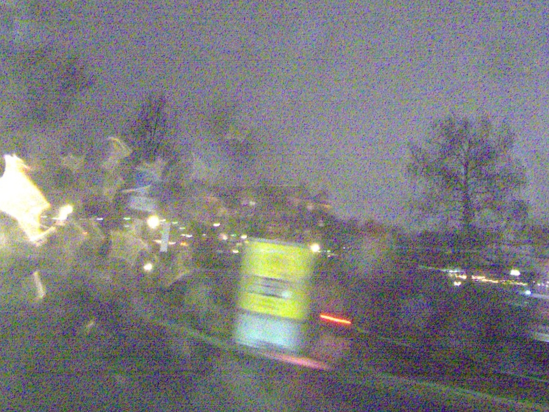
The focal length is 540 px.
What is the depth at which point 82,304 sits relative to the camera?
9588mm

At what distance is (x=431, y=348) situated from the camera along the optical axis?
32.5 ft

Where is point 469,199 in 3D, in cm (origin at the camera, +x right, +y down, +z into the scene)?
(1206, -32, 3527)

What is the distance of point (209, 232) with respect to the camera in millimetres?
71748

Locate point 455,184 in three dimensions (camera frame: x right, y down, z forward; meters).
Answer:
(11.22, -1.19, 35.32)

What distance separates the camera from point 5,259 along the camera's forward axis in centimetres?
1687

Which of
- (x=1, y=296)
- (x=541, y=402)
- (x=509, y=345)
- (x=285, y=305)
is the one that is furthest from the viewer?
(x=1, y=296)

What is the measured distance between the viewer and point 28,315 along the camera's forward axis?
7803 mm

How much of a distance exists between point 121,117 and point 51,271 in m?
4.93

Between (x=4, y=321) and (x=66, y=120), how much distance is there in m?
9.77

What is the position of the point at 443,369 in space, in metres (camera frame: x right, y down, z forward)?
(2.60, 2.45, 8.49)

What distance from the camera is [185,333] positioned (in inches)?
316

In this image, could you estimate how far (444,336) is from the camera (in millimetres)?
9185

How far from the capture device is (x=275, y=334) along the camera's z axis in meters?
7.22

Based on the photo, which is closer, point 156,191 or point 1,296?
point 1,296

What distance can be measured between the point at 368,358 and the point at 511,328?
221 centimetres

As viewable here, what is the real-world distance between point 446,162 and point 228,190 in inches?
1589

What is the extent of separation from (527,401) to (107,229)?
905 cm

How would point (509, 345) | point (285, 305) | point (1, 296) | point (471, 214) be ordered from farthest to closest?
point (471, 214), point (1, 296), point (509, 345), point (285, 305)

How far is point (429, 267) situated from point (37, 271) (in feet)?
32.6

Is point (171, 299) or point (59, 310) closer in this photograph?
point (59, 310)

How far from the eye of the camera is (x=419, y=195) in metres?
37.3

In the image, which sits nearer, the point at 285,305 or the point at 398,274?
the point at 285,305
